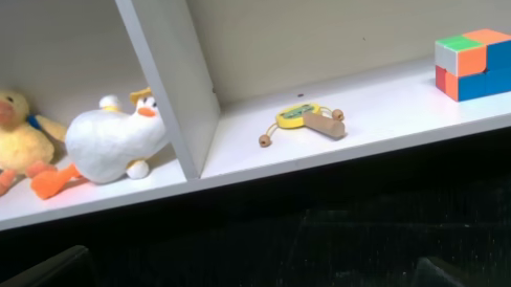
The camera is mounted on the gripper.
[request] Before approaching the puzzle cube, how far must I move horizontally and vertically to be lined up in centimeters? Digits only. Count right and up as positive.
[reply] [19, 0]
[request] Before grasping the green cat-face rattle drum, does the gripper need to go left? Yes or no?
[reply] no
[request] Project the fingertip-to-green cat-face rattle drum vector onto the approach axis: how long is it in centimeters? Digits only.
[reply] 27
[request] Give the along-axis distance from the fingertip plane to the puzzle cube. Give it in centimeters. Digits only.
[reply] 24
